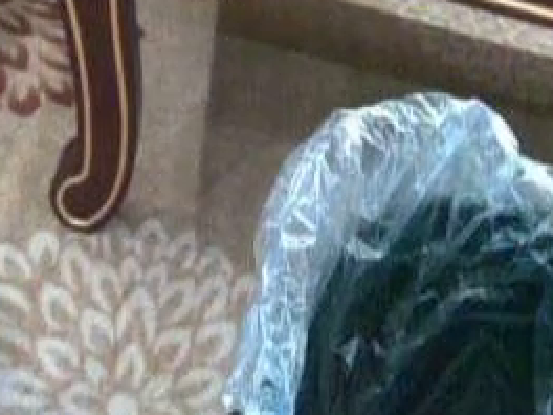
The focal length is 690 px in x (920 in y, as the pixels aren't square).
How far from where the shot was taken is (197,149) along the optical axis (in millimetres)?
946

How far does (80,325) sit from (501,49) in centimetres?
97.6

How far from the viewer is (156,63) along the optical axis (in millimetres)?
1047

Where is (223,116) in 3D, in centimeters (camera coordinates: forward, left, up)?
(100.8, 8.2, 10.2)

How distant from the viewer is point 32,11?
3.453 feet

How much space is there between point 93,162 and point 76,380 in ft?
0.61

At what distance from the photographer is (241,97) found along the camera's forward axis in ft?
3.44

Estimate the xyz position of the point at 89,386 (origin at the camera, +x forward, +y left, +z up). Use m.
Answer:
(0.668, 0.189, -0.135)

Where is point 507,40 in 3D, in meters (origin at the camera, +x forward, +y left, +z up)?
(1.396, -0.457, 0.250)

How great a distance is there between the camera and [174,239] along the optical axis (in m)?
0.83

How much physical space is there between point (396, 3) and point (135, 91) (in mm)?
795

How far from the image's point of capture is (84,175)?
0.76 meters

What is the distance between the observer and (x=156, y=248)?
0.81 meters

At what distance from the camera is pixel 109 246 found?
2.599 feet

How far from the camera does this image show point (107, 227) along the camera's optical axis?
810mm
